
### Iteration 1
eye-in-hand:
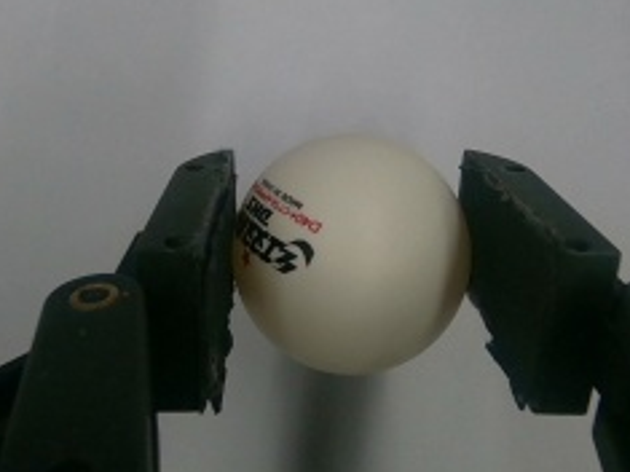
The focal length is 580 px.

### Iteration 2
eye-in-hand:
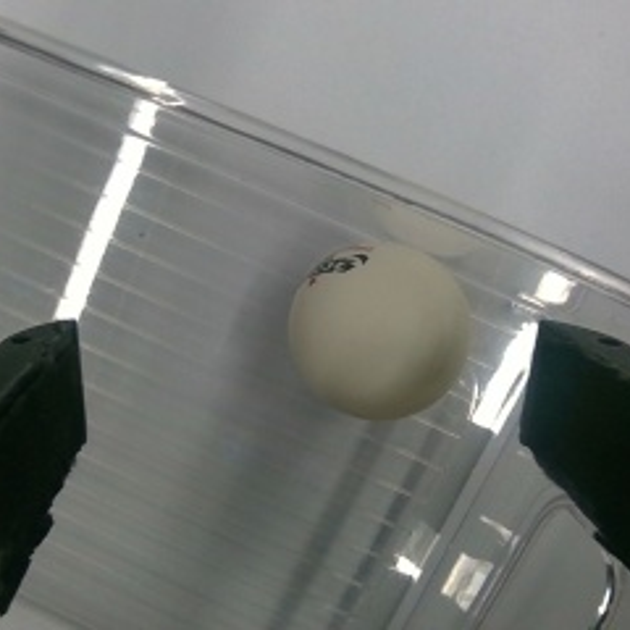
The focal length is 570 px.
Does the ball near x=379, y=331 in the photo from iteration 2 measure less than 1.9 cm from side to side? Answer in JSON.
{"answer": false}

